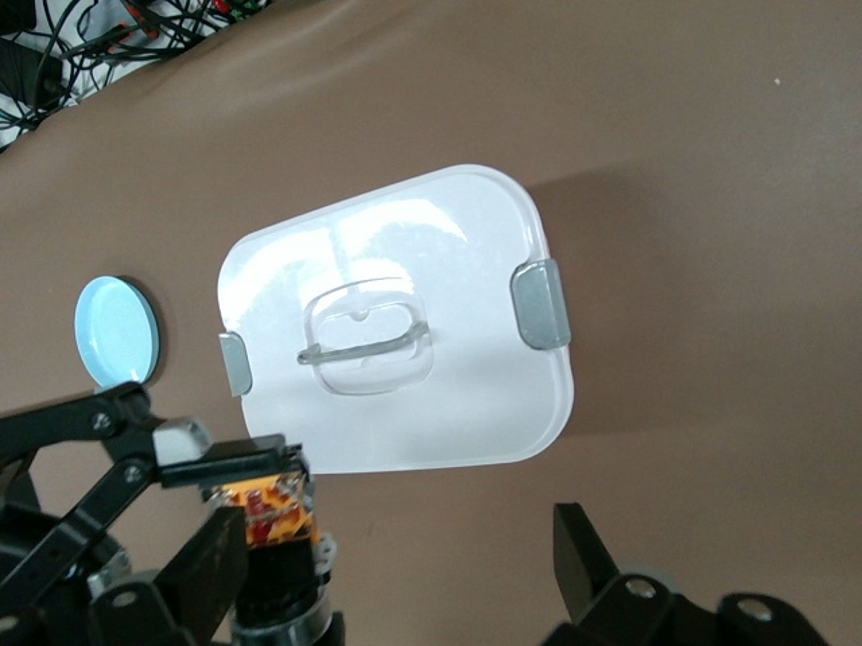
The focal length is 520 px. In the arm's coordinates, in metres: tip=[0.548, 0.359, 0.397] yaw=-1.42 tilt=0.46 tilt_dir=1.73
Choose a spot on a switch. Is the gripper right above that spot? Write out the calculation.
Switch: pixel (278, 513)
Spot straight below the gripper: (564, 367)
Gap right in the image ≈ -0.093 m
Gap up in the image ≈ -0.040 m
Image right, in the arm's axes = (cos(yaw), sin(yaw)) = (cos(-1.42), sin(-1.42)) = (0.150, -0.989)
Image up, in the arm's axes = (-sin(yaw), cos(yaw)) = (0.989, 0.150)
Move = gap right · image right + gap up · image up = -0.093 · (0.150, -0.989) + (-0.040) · (0.989, 0.150) = (-0.054, 0.086) m
Goal = tip + move = (0.548, 0.359) + (-0.054, 0.086) = (0.494, 0.445) m
Length of the move = √((-0.054)² + 0.086²) = 0.102 m
Lined up (within 0.02 m)? 0.102 ≥ 0.02, so no
